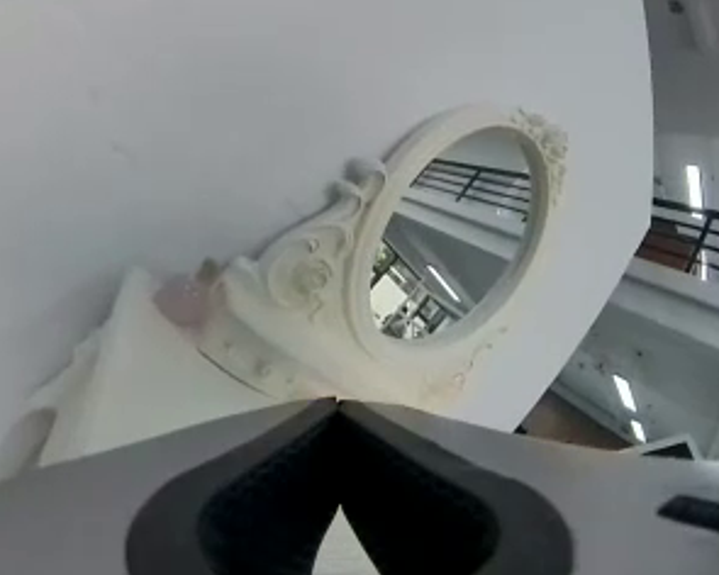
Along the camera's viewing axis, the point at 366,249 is 69.0 centimeters out.
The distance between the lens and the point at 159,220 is 57.2 centimeters.
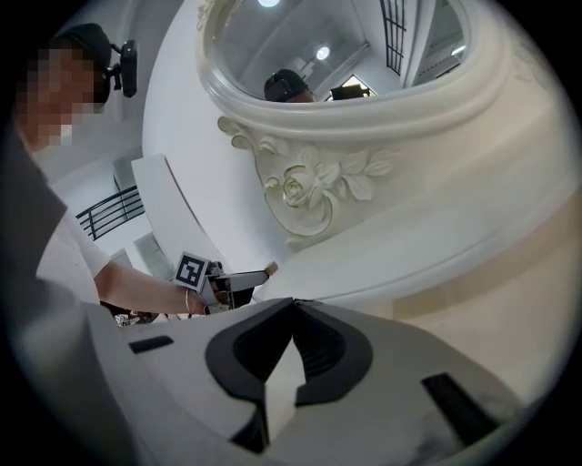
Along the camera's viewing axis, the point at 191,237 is 69.6 centimeters out.
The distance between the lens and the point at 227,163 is 36.8 centimeters.
